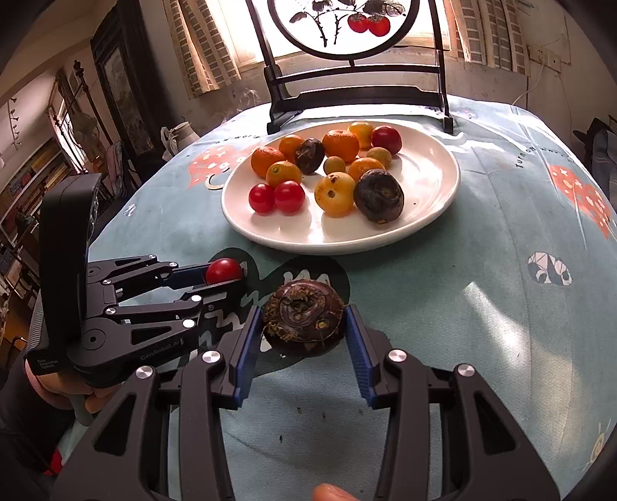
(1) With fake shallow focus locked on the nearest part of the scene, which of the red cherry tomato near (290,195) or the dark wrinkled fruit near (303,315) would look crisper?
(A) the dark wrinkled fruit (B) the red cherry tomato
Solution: A
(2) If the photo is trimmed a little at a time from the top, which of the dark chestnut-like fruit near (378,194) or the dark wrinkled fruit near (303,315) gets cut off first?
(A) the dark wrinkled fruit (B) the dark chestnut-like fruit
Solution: B
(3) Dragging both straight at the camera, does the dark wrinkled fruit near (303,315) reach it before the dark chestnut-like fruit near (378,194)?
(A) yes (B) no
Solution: A
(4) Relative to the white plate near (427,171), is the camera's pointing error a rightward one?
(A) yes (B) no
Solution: B
